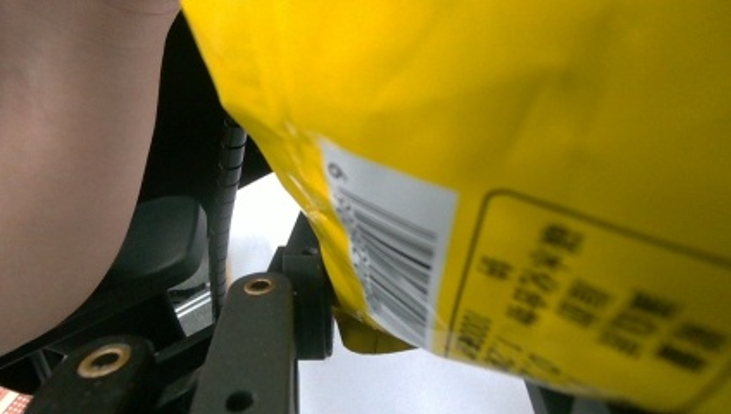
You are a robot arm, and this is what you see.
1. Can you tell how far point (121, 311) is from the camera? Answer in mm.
258 mm, roughly.
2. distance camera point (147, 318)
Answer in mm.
About 279 mm.
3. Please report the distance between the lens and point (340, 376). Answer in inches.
Maybe 8.7 in.
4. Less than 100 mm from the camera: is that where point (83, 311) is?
nope
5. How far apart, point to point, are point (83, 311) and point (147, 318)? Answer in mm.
Straight line: 53 mm.
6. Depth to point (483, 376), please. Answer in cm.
19.4 cm.
